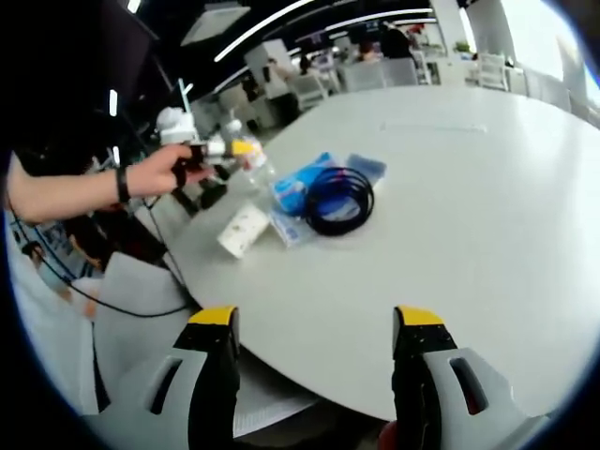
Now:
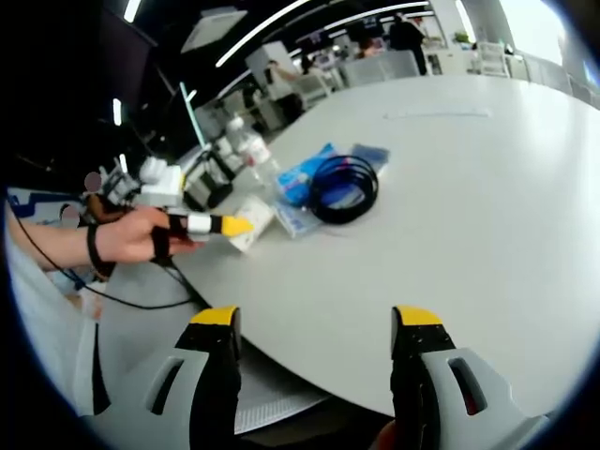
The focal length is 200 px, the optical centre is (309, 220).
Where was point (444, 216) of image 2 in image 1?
[435, 233]
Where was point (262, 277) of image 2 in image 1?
[258, 283]
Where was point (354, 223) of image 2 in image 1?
[350, 235]
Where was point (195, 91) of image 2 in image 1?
[192, 84]
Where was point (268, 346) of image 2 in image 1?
[264, 351]
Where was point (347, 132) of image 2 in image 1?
[343, 140]
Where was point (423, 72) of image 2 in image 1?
[421, 81]
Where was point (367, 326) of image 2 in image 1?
[358, 336]
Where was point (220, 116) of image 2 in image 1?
[215, 111]
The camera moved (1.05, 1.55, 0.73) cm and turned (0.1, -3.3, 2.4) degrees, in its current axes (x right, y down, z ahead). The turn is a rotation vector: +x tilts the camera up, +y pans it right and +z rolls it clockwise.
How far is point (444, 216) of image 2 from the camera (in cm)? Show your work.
In image 1: (435, 233)
Lens distortion: too large to triangulate
Estimated depth: about 20.0 cm
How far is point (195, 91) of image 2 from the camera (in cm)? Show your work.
In image 1: (192, 84)
Lens distortion: too large to triangulate
Estimated depth: about 365.3 cm
